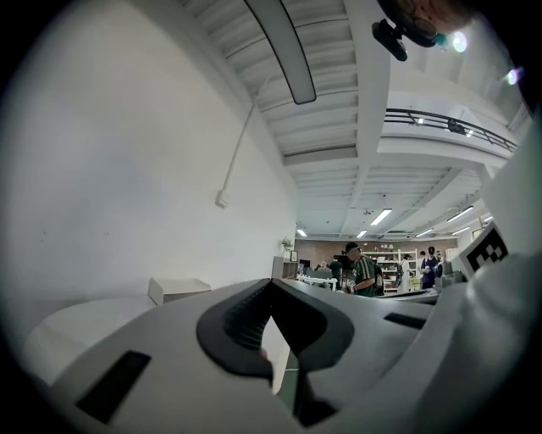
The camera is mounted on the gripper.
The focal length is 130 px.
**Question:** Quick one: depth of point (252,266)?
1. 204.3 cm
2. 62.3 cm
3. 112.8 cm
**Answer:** 3. 112.8 cm

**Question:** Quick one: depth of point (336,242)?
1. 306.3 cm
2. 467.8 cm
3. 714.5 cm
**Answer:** 2. 467.8 cm

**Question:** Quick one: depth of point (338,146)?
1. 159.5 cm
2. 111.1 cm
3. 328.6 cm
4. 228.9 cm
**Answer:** 1. 159.5 cm

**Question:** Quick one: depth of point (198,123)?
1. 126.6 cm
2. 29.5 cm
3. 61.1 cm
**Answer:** 3. 61.1 cm

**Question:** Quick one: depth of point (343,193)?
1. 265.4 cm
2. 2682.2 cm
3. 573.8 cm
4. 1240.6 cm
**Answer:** 1. 265.4 cm

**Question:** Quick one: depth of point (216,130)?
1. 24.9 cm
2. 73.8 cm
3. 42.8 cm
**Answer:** 2. 73.8 cm

